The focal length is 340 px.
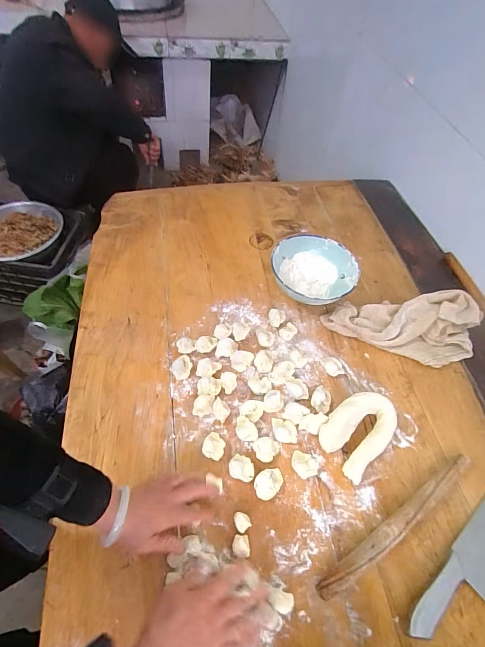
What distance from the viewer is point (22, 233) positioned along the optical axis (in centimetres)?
132.3

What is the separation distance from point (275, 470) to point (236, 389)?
0.503ft

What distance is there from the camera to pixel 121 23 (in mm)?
1502

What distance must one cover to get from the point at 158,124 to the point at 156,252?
1352 millimetres

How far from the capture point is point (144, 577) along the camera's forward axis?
44.2 centimetres

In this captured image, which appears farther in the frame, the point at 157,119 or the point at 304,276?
the point at 157,119

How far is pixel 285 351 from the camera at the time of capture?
665 millimetres

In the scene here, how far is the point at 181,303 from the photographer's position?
2.344ft

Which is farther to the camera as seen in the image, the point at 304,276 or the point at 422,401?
the point at 304,276

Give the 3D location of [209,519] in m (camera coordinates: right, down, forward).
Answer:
(-0.048, 0.288, 0.482)

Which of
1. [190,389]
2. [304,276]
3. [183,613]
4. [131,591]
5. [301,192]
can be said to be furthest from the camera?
[301,192]

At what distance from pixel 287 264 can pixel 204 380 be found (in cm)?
31.9

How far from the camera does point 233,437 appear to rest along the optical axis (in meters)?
0.561

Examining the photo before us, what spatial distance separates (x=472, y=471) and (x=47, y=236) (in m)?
1.503

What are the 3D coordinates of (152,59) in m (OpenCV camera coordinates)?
(-0.408, -1.184, 1.580)

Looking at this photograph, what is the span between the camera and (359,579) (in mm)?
457

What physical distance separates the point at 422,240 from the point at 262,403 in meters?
0.611

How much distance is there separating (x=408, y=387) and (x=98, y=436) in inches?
21.90

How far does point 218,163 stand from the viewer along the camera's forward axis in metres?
2.034

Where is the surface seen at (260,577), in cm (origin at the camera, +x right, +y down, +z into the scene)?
(2.4, 34.3, 44.4)

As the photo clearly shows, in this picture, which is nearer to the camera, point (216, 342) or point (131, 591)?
point (131, 591)

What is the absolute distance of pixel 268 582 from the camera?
1.449 ft

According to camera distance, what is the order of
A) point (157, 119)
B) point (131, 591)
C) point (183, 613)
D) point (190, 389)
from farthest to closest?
1. point (157, 119)
2. point (190, 389)
3. point (131, 591)
4. point (183, 613)
